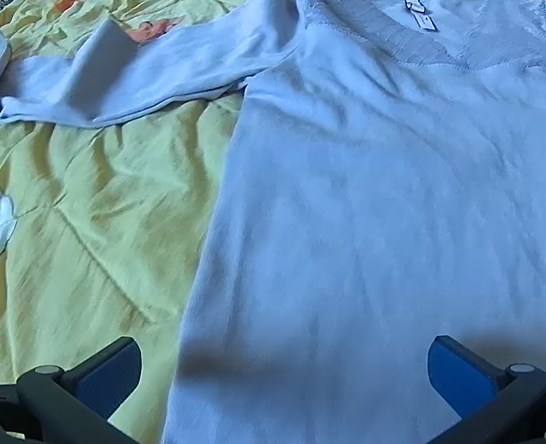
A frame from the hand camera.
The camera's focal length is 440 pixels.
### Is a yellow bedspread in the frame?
Yes

